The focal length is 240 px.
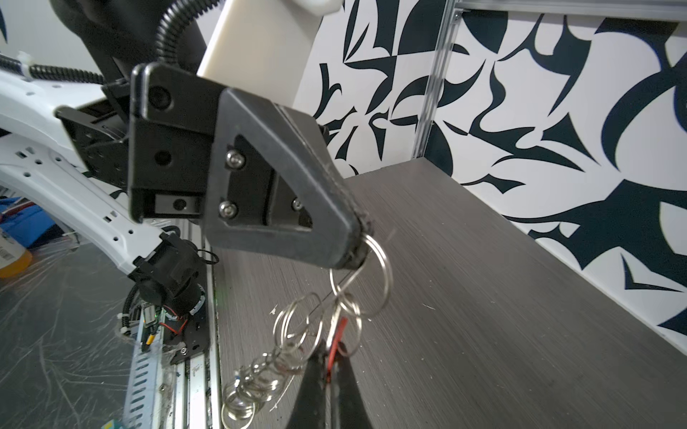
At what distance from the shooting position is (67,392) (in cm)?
35.9

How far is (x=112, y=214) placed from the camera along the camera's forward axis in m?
0.33

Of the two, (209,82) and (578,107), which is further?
(578,107)

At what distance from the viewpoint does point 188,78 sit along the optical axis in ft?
0.30

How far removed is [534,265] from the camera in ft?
1.71

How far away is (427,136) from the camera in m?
0.84

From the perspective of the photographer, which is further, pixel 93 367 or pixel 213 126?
pixel 93 367

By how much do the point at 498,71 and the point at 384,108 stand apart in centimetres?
29.0

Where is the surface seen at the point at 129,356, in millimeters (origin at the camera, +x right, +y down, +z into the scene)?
(-325, 215, 395)

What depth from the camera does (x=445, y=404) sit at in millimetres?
348

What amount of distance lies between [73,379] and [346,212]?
55.3 centimetres

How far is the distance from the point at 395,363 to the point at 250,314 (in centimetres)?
26.6

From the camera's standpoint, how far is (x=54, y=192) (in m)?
0.30

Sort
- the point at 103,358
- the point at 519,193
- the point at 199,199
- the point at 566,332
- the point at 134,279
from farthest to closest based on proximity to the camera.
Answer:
the point at 519,193
the point at 566,332
the point at 103,358
the point at 134,279
the point at 199,199

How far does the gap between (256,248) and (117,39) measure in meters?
0.15

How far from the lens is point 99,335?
41.9 centimetres

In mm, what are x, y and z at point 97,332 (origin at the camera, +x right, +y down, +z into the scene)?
(-405, 191, 423)

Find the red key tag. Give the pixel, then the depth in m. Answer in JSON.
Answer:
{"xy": [336, 340], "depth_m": 0.090}
